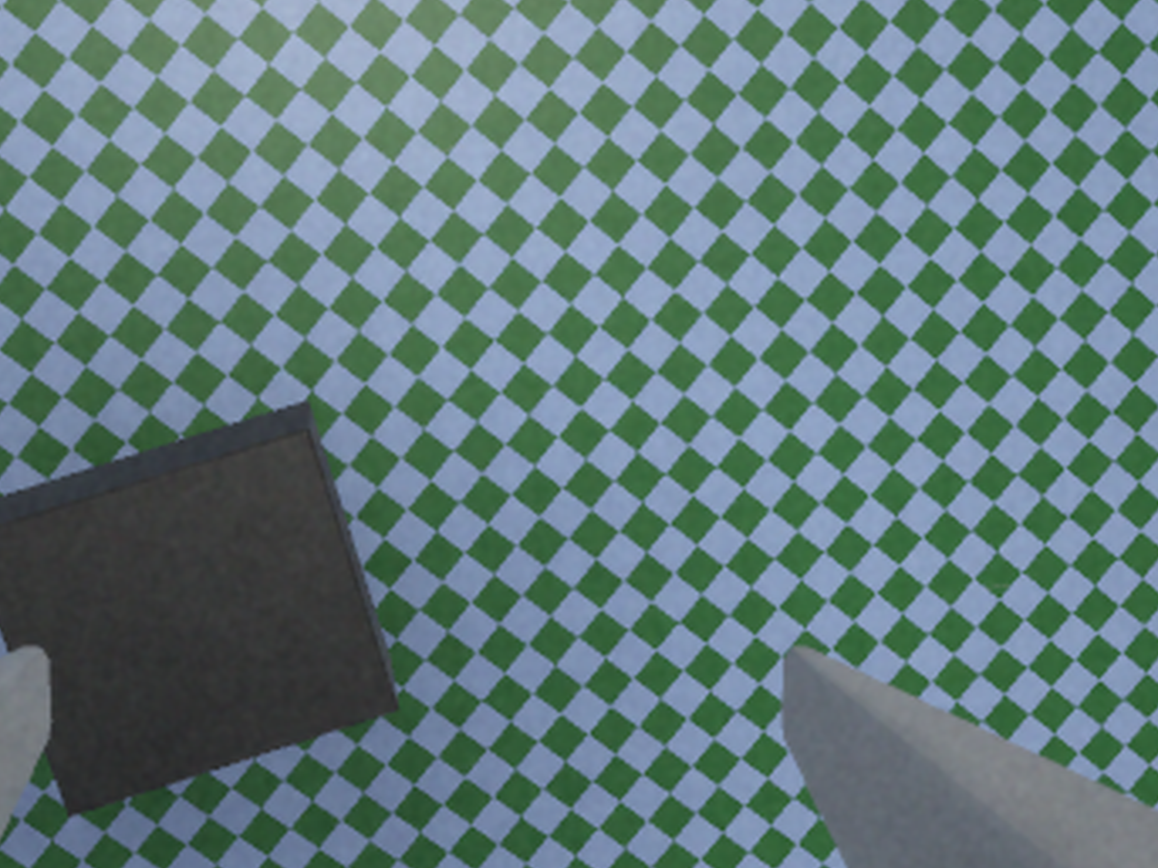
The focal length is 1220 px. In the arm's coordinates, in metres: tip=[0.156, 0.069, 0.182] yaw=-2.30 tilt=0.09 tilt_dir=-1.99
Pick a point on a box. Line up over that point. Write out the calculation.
Box: pixel (187, 606)
Where the gripper would land: (359, 418)
Error right in the image ≈ -0.036 m
Error up in the image ≈ -0.031 m
Image right, in the arm's axes = (cos(yaw), sin(yaw)) = (cos(-2.30), sin(-2.30)) = (-0.666, -0.746)
Image up, in the arm's axes = (-sin(yaw), cos(yaw)) = (0.746, -0.666)
Move = error right * image right + error up * image up = -0.036 * (-0.666, -0.746) + (-0.031) * (0.746, -0.666) = (0.001, 0.048) m
Goal = tip + move = (0.156, 0.069) + (0.001, 0.048) = (0.157, 0.117) m
Distance to move = sqrt(0.001^2 + 0.048^2) = 0.048 m
Lined up before the move (within 0.02 m)? 0.048 >= 0.02, so no
